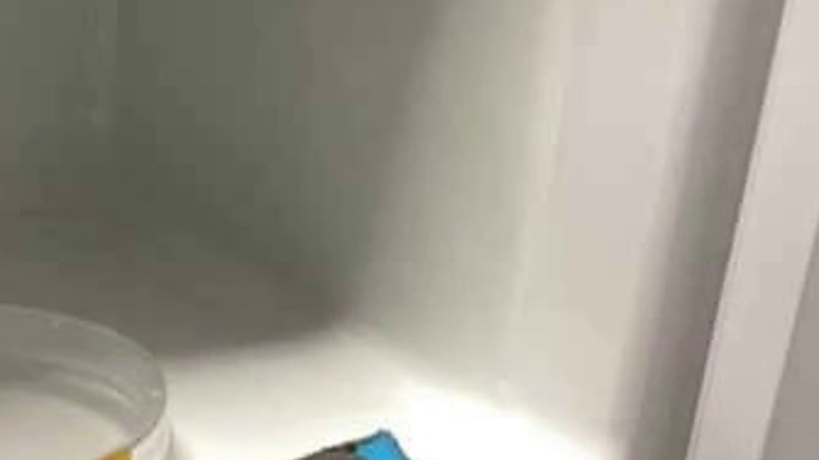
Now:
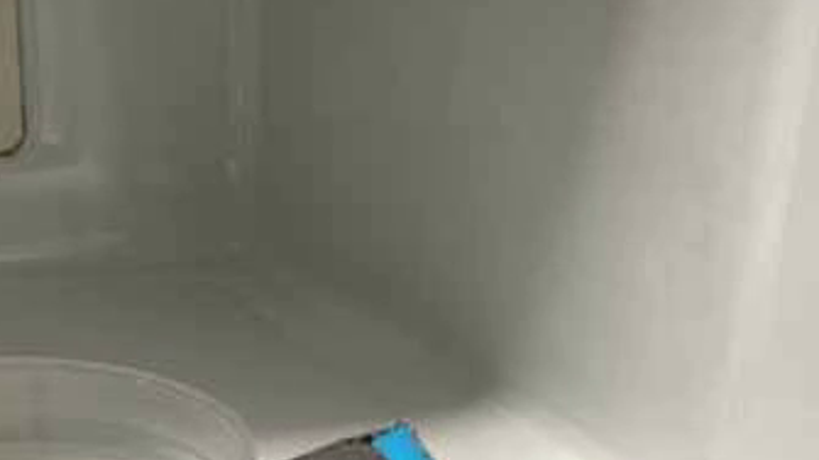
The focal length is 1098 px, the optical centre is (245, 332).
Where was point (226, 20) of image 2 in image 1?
out of view
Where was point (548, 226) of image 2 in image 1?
[376, 177]
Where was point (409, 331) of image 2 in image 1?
[260, 267]
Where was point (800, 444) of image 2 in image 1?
[565, 348]
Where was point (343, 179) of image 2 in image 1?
[198, 132]
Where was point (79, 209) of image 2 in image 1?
out of view
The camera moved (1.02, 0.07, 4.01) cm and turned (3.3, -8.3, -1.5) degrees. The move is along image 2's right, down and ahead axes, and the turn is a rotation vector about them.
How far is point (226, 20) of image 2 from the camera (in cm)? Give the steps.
Match in image 1: out of view, so can't triangulate
Depth by eye: about 37.5 cm
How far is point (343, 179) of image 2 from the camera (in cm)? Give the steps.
Match in image 1: (198, 132)
Lens distortion: small
Corrected for the turn = (198, 132) rotated by (-3.3, 8.3, 1.5) degrees = (362, 197)
Shift in x = 362 - 343 = 19 px
Pixels from centre = 362 - 245 = 117 px
Depth = (focal length * move right - pixels from centre * move ahead) / shift = (1098 * 1.02 - 117 * 4.01) / 19 = (1119.96 - 469.17) / 19 = 650.79 / 19 = 34.3 cm
